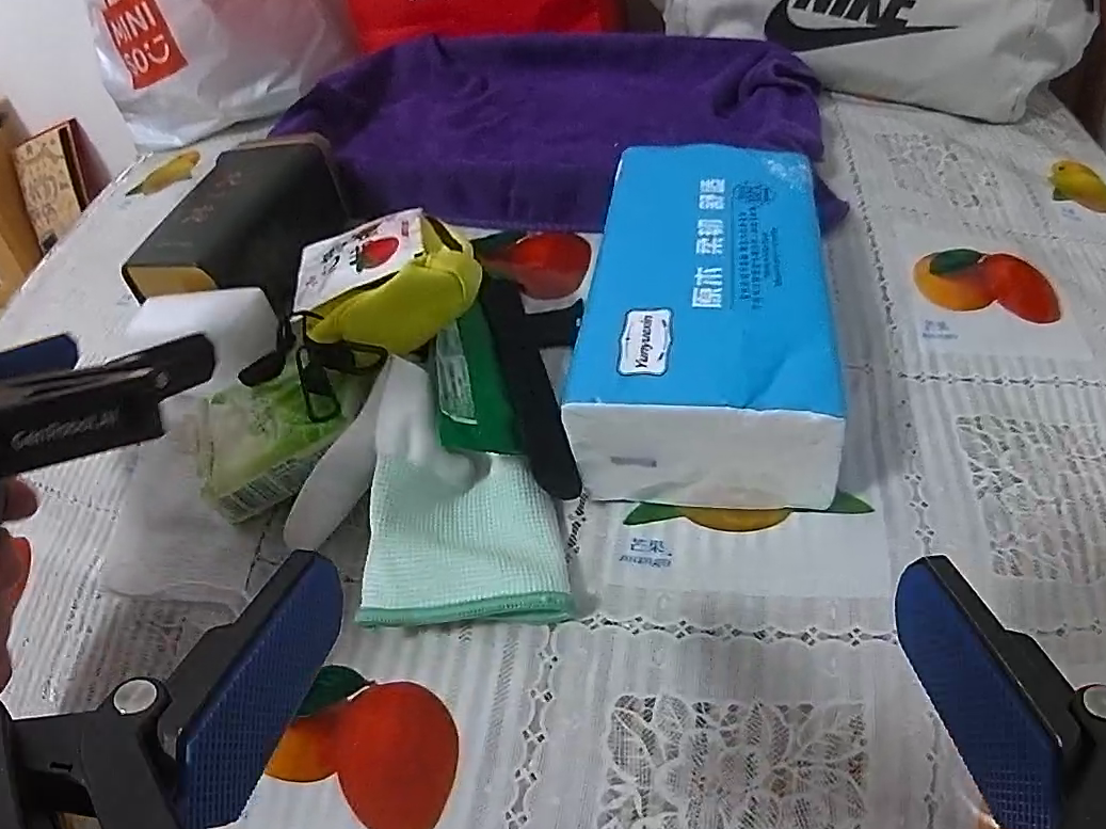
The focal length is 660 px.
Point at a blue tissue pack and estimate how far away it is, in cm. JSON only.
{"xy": [703, 392], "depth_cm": 19.3}
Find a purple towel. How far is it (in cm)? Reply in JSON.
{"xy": [508, 132], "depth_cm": 42.3}
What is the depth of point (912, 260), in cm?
31.1
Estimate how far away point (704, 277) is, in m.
0.223
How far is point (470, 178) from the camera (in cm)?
34.0
